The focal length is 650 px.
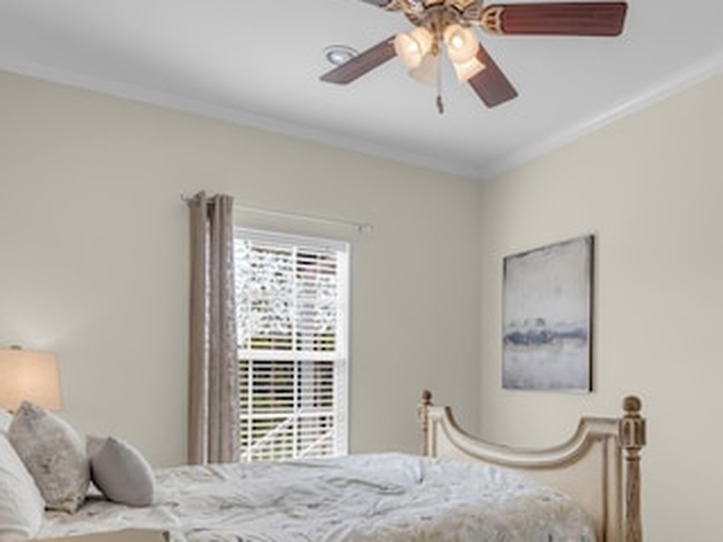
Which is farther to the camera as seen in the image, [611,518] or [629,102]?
[629,102]

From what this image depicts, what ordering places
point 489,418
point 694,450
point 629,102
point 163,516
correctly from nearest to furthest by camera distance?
point 163,516
point 694,450
point 629,102
point 489,418

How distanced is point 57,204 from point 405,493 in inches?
94.9

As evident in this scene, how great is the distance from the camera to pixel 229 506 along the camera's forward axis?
7.34 feet

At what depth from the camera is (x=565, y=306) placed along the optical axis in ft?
12.8

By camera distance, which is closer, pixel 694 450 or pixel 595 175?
pixel 694 450

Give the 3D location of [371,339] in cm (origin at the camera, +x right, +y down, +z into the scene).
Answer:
(9, 48, 435)

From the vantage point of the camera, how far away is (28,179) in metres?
3.65

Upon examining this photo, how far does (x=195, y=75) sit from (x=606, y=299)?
8.23 ft

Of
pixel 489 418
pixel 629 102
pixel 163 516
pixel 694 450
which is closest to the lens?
pixel 163 516

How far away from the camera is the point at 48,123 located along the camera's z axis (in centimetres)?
374

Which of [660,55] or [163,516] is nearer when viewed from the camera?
[163,516]

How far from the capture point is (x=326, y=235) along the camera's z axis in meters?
4.35

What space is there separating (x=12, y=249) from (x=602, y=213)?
311cm

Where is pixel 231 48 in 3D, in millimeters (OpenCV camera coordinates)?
(-566, -1008, 3396)

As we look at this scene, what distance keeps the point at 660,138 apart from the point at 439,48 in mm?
1663

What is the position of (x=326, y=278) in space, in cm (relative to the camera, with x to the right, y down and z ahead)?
(-19, 8, 436)

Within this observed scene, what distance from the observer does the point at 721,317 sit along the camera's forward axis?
2.91m

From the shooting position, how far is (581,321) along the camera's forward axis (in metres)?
3.75

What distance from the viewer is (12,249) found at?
11.7 feet

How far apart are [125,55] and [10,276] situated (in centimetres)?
121

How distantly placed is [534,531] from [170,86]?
9.86 ft

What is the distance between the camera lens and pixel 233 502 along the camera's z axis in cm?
228
